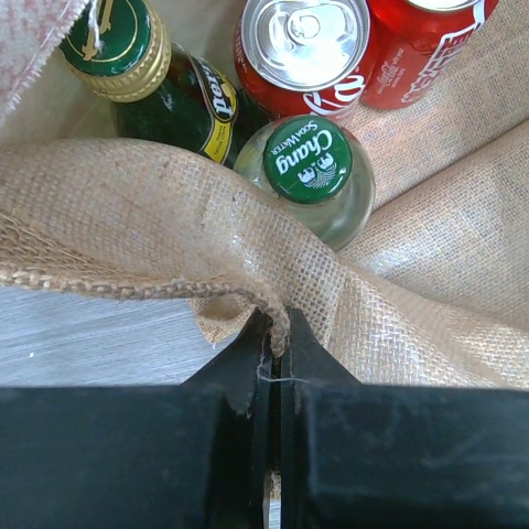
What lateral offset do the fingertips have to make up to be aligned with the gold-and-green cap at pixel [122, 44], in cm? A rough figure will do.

Left by 4 centimetres

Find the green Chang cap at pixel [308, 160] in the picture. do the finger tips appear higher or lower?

Lower

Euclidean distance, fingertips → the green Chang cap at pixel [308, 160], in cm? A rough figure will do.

5 centimetres

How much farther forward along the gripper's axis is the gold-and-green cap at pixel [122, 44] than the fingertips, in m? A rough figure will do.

0.04 metres

